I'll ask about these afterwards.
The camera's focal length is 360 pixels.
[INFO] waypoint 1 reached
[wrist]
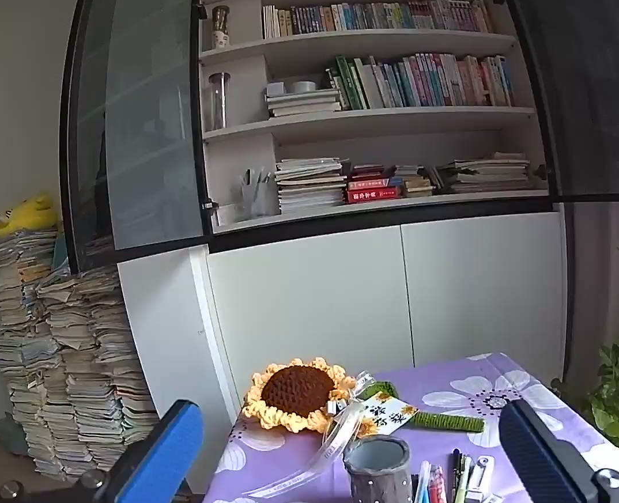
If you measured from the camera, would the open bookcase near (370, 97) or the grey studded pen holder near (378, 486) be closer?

the grey studded pen holder

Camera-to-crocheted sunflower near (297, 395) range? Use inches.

around 22.0in

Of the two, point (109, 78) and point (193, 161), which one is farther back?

point (193, 161)

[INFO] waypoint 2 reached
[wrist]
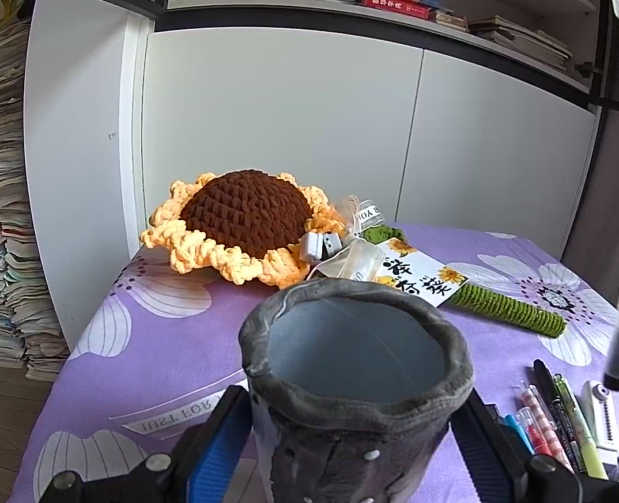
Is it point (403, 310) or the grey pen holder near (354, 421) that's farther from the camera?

point (403, 310)

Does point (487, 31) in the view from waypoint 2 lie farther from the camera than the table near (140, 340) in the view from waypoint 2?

yes

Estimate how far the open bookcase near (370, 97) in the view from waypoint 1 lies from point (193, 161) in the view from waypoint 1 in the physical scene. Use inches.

around 22.1in

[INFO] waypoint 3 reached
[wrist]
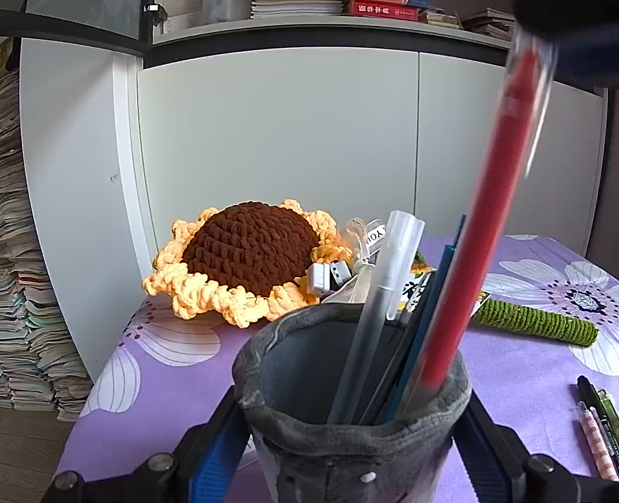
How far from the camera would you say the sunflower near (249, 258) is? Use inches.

around 11.4in

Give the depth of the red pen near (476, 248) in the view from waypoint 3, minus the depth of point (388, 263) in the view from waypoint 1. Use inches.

-32.7in

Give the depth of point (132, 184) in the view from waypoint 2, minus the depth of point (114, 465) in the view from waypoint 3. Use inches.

18.2in

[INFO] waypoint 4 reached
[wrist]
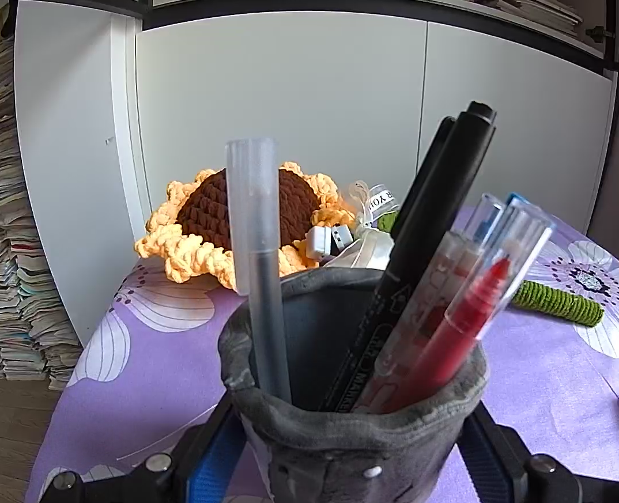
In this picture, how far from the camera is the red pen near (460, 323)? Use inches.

around 2.7in

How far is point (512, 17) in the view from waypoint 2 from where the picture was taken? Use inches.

around 31.7in

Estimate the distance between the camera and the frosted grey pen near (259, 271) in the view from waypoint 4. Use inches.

around 3.4in

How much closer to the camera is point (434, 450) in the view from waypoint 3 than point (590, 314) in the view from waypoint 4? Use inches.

5.6in

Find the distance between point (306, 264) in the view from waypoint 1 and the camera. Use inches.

around 36.1in

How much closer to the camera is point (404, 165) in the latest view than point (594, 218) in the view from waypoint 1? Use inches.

5.5in

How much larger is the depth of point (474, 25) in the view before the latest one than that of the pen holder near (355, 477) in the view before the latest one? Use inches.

around 24.8in

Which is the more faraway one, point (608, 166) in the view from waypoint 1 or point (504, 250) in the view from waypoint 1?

point (504, 250) in the view from waypoint 1

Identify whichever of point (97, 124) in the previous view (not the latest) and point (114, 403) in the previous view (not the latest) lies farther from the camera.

point (97, 124) in the previous view (not the latest)

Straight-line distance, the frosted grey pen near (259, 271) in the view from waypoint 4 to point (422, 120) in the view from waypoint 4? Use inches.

around 24.6in

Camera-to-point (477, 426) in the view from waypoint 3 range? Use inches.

around 3.1in

